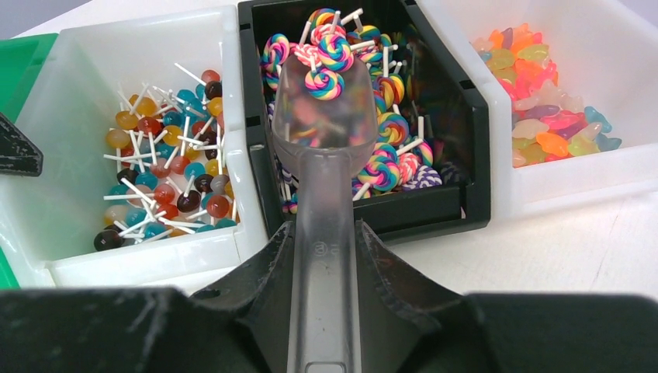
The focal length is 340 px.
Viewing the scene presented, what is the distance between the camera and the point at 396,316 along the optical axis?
1.97 inches

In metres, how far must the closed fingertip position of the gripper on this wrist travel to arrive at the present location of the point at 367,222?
0.035

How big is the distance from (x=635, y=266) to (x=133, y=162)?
32.7 centimetres

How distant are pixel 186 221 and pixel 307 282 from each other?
13.1 centimetres

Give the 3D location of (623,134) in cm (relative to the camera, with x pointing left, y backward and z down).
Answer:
(-18.8, -21.4, -3.2)

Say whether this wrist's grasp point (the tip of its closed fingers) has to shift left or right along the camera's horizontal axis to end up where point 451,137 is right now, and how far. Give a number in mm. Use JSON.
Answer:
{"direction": "right", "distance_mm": 71}

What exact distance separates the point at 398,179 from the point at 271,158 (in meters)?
0.080

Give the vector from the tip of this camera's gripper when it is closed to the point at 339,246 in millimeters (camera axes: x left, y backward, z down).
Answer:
(-4, 21, 6)

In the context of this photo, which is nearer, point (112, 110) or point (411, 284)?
point (411, 284)

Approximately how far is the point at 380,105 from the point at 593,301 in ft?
0.718

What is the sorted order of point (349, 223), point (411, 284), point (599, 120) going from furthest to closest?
point (599, 120) > point (349, 223) > point (411, 284)

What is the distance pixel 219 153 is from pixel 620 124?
0.267 metres

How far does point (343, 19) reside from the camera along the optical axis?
0.814 feet

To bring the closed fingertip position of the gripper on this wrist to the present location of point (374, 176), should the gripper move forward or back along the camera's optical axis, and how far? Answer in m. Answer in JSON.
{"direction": "forward", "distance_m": 0.049}

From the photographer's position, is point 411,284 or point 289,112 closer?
point 411,284

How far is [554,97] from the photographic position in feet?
0.787

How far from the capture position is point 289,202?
17.9 centimetres

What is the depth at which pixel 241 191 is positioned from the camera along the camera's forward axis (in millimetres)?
158

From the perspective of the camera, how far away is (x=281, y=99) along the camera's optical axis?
0.594ft

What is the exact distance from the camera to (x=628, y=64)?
208 millimetres

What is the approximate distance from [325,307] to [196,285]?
0.301 ft

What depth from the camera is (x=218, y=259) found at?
0.553ft

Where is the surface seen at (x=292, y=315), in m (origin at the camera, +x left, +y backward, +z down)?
(0.013, -0.106, 0.042)

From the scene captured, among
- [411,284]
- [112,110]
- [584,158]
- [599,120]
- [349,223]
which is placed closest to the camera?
[411,284]

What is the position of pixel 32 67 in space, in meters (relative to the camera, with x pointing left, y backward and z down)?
(0.187, -0.204, -0.072)

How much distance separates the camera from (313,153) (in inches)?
6.36
